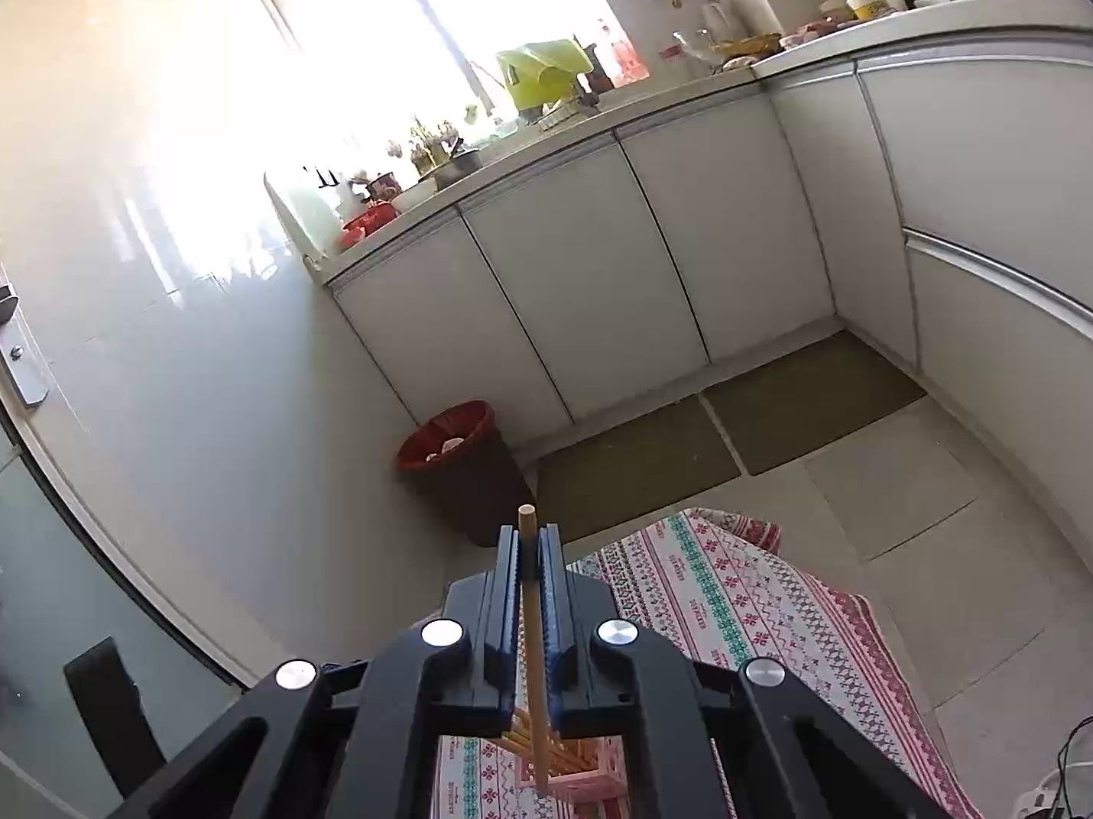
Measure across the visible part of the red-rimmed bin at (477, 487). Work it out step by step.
True span ≈ 23.4 cm
Edges: (435, 507), (503, 439)
Span in the image = √((503 - 435)² + (507 - 439)²) = 96 px
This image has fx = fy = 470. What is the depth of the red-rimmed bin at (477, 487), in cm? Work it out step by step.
Distance = focal length · true span / span in the image = 470 · 23.4 / 96 = 114.6 cm
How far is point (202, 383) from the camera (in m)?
0.64
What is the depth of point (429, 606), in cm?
101.0
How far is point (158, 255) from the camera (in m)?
0.59
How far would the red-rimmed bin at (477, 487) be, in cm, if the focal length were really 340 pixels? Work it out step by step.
Distance = focal length · true span / span in the image = 340 · 23.4 / 96 = 82.9 cm
